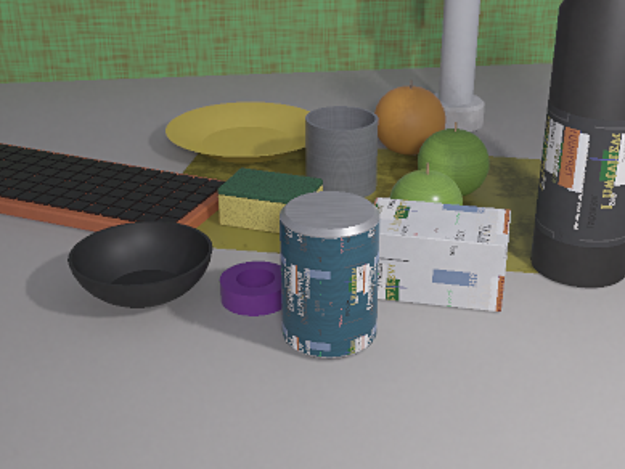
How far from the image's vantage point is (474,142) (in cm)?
90.8

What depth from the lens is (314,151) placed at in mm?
923

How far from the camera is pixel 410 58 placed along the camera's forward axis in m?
1.36

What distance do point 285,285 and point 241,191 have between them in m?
0.21

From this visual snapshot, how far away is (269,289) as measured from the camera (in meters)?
0.74

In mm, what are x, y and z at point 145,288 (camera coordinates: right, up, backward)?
(-128, -41, -709)

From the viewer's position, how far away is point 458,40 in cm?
107.2

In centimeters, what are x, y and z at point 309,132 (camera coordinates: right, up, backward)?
(-0.3, 10.5, -92.2)

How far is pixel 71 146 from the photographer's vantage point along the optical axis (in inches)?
42.31

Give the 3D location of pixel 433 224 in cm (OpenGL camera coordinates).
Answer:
(10.0, 0.9, -74.1)

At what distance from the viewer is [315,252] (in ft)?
2.09

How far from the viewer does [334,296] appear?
2.137 ft

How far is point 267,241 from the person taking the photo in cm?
85.2
